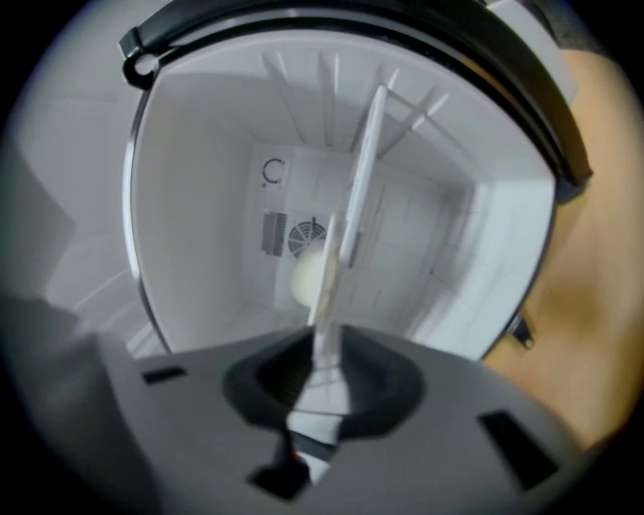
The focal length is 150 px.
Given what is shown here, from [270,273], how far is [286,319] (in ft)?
0.349

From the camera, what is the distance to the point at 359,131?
147 millimetres

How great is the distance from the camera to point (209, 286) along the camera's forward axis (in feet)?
0.670

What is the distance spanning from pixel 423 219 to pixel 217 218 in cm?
35.9

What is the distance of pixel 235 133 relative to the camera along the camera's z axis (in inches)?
6.71

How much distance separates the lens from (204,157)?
0.138 meters

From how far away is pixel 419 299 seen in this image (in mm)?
283

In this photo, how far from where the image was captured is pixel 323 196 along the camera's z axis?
0.853 ft

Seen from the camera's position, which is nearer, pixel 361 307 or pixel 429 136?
pixel 429 136

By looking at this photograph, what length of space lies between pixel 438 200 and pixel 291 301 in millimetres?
376

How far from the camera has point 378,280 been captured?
1.014 ft

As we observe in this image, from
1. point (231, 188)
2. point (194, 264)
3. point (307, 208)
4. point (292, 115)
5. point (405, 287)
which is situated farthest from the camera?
point (405, 287)

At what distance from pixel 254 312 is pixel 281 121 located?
1.135ft

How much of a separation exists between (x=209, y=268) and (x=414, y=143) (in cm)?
32.3

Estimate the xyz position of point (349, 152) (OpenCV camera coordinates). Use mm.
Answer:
(42, -168, 221)

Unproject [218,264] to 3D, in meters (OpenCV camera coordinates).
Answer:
(-0.174, 0.016, 0.222)

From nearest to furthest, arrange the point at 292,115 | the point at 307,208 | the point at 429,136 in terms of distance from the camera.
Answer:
1. the point at 429,136
2. the point at 292,115
3. the point at 307,208

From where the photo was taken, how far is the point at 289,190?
26.0 cm

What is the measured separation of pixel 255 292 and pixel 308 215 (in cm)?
21.3

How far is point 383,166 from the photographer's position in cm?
23.7

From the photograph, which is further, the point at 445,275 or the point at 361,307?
the point at 361,307

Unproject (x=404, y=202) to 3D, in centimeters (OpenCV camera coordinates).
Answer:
(14.8, -9.6, 25.5)
